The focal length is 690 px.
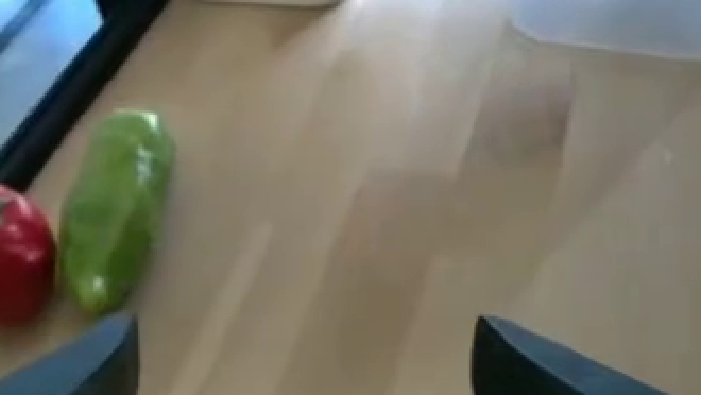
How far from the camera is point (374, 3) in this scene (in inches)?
19.12

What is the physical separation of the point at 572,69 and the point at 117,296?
0.29 metres

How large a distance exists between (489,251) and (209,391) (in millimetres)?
149

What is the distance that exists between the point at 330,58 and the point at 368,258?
0.16 metres

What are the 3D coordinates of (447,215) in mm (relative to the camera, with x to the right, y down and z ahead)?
(47, 10, 362)

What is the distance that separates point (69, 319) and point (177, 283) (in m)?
0.06

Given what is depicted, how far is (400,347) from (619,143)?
0.546 ft

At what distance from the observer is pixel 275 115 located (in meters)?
0.42

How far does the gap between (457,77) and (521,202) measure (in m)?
0.10

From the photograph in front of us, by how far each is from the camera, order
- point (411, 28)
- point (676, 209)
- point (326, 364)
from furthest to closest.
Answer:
1. point (411, 28)
2. point (676, 209)
3. point (326, 364)

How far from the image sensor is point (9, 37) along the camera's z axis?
197.6 centimetres

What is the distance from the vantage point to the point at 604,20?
418mm

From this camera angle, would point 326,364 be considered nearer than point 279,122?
Yes

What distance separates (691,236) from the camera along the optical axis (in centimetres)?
34.5

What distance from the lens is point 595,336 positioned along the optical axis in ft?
1.03

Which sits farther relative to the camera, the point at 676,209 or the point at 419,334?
the point at 676,209

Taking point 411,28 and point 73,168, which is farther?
point 411,28

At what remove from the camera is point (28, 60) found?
1895 millimetres

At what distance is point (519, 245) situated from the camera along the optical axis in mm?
347

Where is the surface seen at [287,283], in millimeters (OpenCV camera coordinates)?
(-32, 43, 339)

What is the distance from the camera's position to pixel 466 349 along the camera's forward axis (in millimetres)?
312

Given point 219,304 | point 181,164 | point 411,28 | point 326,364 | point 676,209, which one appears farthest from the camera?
point 411,28

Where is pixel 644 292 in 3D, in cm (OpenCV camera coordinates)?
(12.8, 4.3, 32.8)
